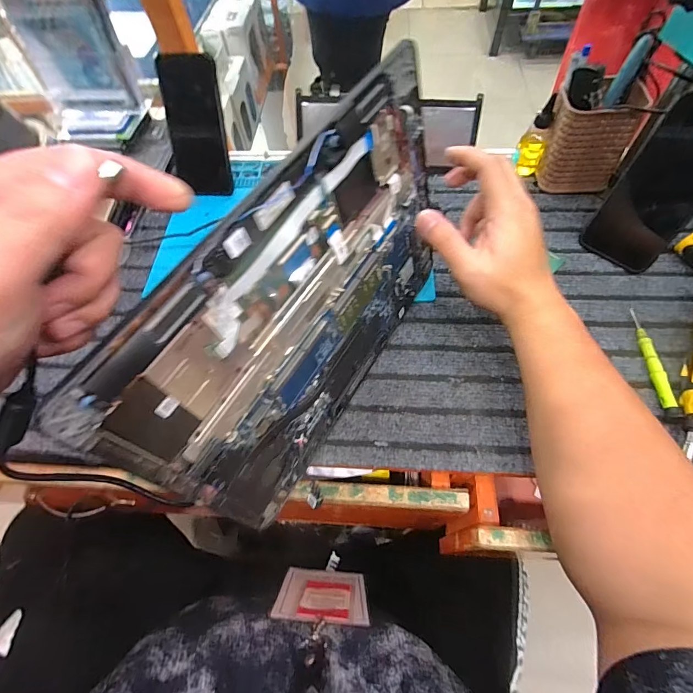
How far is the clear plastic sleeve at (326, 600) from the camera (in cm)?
41.4
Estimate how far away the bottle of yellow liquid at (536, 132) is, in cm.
49.7
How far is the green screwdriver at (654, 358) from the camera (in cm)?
38.3
